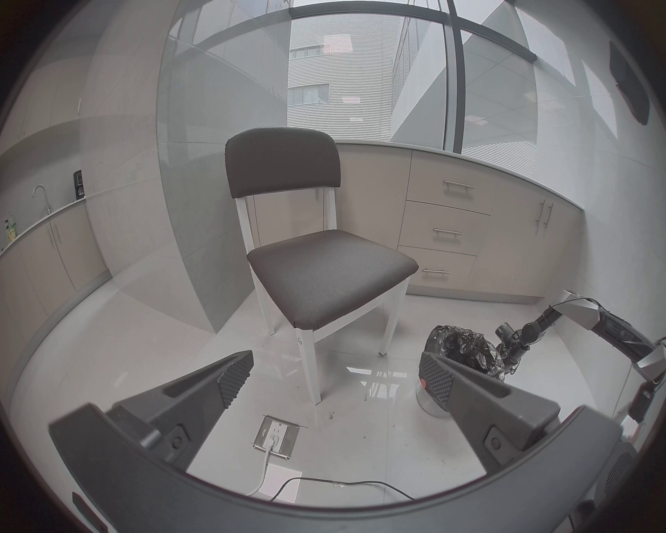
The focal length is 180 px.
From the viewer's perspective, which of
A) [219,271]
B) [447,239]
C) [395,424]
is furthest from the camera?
[447,239]

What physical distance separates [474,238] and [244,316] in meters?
1.25

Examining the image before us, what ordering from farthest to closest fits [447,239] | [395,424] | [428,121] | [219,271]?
[428,121], [447,239], [219,271], [395,424]

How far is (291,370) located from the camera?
2.065 feet

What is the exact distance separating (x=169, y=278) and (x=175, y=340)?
0.32 meters

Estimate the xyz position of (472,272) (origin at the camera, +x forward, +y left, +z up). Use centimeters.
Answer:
(85.0, -78.0, -2.4)

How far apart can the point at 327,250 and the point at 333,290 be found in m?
0.19

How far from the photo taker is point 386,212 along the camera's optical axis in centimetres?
79.4

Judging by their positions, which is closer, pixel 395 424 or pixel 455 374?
pixel 455 374

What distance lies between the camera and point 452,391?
6.0 cm

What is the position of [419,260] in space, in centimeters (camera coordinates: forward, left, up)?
(88.5, -44.9, 3.9)

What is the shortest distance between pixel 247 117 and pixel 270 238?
66.7 centimetres

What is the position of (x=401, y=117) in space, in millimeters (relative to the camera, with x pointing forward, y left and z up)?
(959, -471, 1036)

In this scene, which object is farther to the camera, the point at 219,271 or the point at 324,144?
the point at 219,271

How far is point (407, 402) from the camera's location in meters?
0.52

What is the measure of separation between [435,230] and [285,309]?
0.79m

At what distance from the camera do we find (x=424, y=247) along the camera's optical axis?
0.84m

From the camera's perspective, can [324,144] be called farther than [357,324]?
No

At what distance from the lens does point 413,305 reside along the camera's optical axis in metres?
0.98

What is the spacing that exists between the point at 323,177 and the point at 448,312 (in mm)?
969

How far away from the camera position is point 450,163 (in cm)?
62.3

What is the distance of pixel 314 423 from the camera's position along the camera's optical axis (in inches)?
18.28

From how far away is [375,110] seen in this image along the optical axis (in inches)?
38.50
